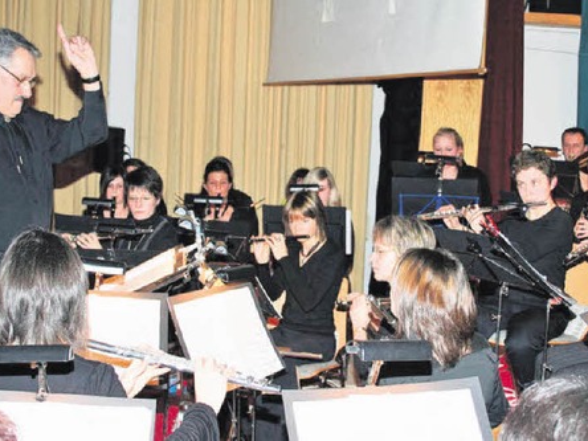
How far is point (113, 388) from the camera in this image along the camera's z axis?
7.88 feet

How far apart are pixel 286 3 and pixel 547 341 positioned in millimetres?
4117

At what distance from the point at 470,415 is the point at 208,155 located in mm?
5970

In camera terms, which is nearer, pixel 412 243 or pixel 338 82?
pixel 412 243

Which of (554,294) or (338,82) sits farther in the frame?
(338,82)

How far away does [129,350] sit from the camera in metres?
2.44

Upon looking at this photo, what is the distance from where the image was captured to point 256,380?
8.67ft

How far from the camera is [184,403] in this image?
3.94m

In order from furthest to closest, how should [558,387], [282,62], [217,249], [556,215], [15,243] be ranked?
1. [282,62]
2. [556,215]
3. [217,249]
4. [15,243]
5. [558,387]

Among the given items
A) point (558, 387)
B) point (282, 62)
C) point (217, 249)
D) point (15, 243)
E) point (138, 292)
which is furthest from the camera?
point (282, 62)

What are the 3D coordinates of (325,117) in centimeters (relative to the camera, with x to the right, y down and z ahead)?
(28, -93, 821)

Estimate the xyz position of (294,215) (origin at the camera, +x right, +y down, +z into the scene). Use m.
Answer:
(0.00, -0.03, 5.06)

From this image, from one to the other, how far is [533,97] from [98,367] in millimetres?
6495

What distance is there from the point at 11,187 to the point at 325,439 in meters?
2.10

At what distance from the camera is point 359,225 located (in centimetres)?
828

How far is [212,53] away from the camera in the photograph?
26.1ft

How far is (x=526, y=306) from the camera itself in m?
5.21

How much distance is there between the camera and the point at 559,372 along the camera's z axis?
14.5 feet

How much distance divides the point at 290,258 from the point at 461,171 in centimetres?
206

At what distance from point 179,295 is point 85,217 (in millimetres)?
2200

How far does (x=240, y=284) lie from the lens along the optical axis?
349 cm

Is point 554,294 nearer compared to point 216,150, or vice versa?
point 554,294

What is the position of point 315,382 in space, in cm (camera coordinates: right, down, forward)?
(13, 96, 539)
